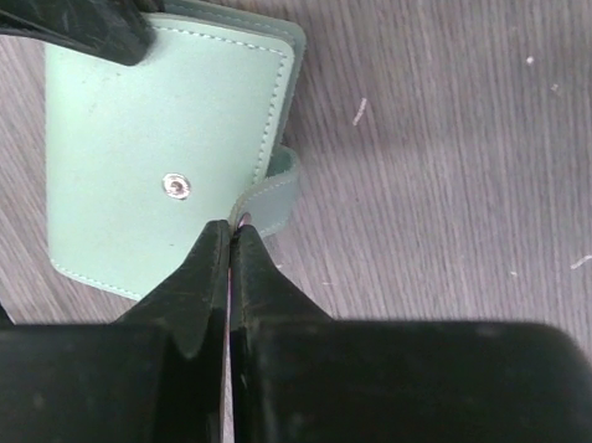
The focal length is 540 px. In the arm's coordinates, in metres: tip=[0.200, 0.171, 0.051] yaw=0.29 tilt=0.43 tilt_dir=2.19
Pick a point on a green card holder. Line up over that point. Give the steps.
Green card holder: at (166, 158)
Going straight down, the gripper lands at: (237, 202)
Offset right in the image ≈ -0.022 m
Offset up in the image ≈ 0.013 m
Image right, in the arm's axes = (cos(yaw), sin(yaw)) = (cos(0.29), sin(0.29)) = (0.958, 0.286)
Image up, in the arm's axes = (-sin(yaw), cos(yaw)) = (-0.286, 0.958)
Move = offset right × image right + offset up × image up = -0.022 × (0.958, 0.286) + 0.013 × (-0.286, 0.958) = (-0.025, 0.006) m
New position = tip + move = (0.200, 0.171) + (-0.025, 0.006) = (0.175, 0.177) m
Length of the move = √((-0.025)² + 0.006²) = 0.026 m
Lined up to begin with (within 0.02 m)? 0.026 ≥ 0.02, so no
